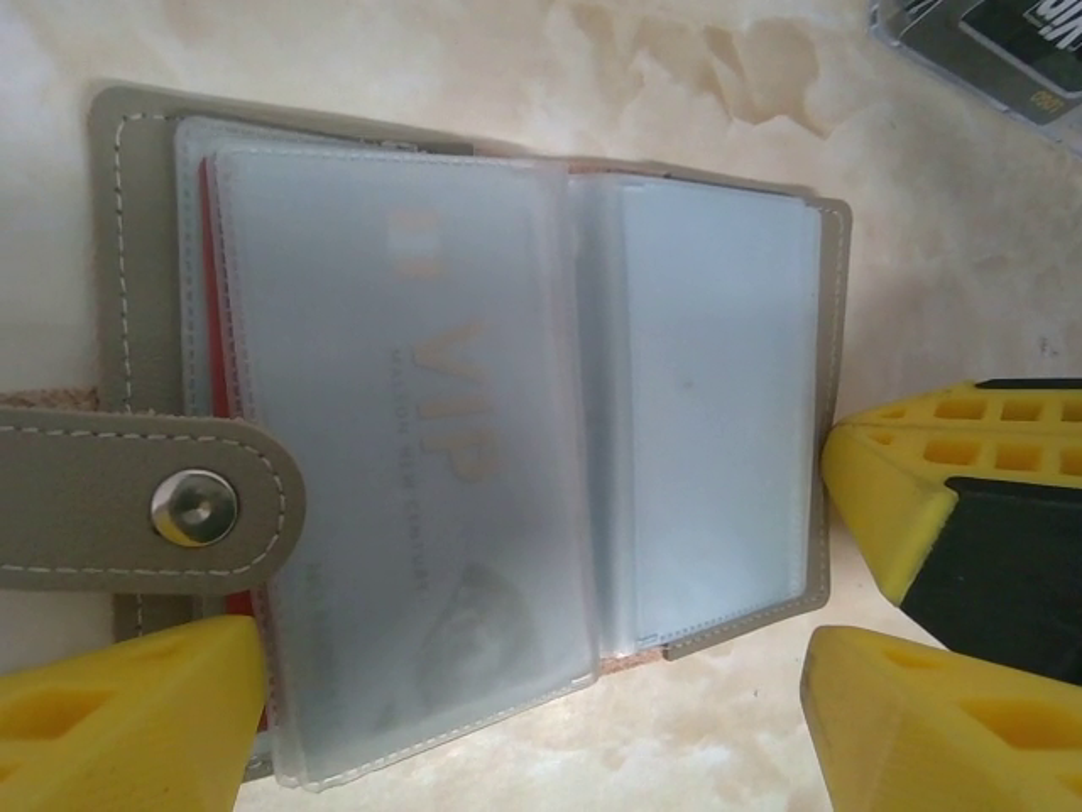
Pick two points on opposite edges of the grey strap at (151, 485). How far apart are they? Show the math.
Real size ≈ 2.2 cm
Opposite edges: (147, 595), (155, 416)
Size in pixels = sqrt((155 - 147)^2 + (595 - 416)^2) = 179 px
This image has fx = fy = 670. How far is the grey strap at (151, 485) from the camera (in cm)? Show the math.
Distance from the camera = focal length * real size / size in pixels = 670 * 2.2 / 179 = 8.2 cm
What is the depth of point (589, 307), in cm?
12.6
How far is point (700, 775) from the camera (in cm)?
15.7
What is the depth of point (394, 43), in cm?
11.5
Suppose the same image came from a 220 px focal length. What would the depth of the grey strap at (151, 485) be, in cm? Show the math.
Distance from the camera = focal length * real size / size in pixels = 220 * 2.2 / 179 = 2.7 cm
